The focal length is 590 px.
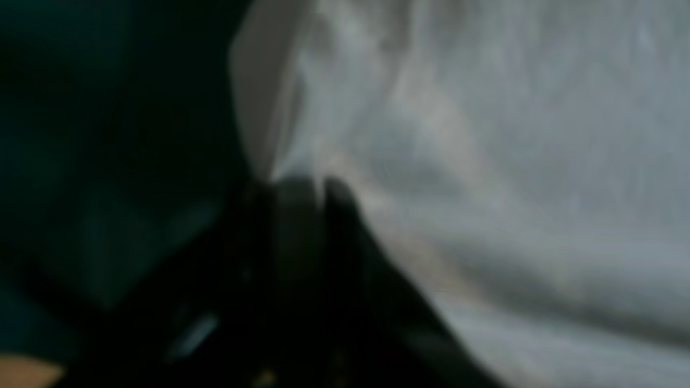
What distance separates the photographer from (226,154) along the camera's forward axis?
0.503 feet

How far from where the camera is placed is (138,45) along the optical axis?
0.146 meters

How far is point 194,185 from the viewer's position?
0.150 m

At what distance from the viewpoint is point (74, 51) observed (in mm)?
139

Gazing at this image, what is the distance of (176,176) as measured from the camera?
0.148 metres

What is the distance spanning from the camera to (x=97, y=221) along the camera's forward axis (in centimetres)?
13.9

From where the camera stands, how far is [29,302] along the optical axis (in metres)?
0.132

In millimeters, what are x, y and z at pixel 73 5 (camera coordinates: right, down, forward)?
(-64, -44, 139)

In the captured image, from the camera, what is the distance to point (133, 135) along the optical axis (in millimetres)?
144

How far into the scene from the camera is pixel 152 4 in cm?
14.8

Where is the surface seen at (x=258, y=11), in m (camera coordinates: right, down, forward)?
(-0.023, -0.046, 0.156)
